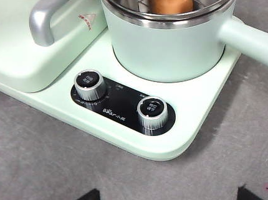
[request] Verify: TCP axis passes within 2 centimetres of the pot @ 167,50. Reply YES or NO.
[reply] NO.
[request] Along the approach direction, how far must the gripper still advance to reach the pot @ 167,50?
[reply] 0.21 metres more.
